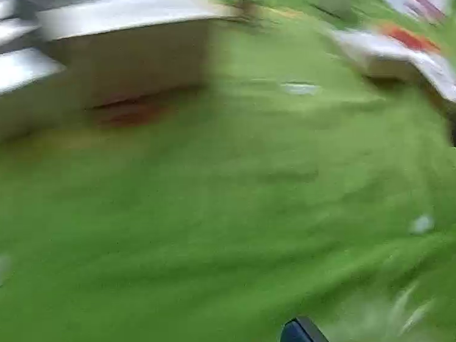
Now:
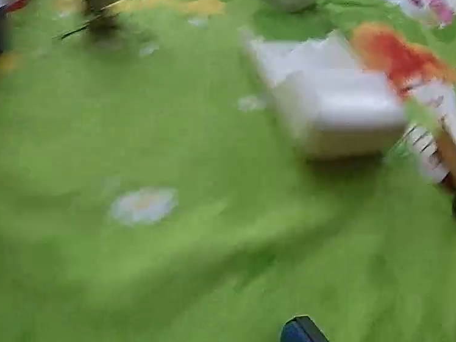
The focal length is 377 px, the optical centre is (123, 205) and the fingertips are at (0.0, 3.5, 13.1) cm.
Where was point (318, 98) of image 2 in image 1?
[368, 46]
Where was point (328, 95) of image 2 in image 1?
[372, 45]
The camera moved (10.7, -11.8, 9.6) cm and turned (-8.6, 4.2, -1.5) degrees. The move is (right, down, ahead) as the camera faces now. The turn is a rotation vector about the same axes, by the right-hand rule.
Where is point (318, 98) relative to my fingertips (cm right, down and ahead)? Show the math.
Same point in image 1: (368, 46)
Lens distortion: too large to triangulate
Estimated depth ≈ 14.0 cm
Right of the camera ≈ 8.3 cm
Down from the camera ≈ -4.5 cm
From the fingertips = (right, down, depth) - fingertips = (8.3, -4.5, 14.0) - (0.0, 3.5, 13.1) = (8.3, -8.0, 0.9) cm
Between the fingers? no
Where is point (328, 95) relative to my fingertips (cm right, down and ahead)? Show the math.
Same point in image 1: (372, 45)
Lens distortion: too large to triangulate
Estimated depth ≈ 14.1 cm
Right of the camera ≈ 8.9 cm
Down from the camera ≈ -4.8 cm
From the fingertips = (right, down, depth) - fingertips = (8.9, -4.8, 14.1) - (0.0, 3.5, 13.1) = (8.9, -8.3, 1.0) cm
Between the fingers? no
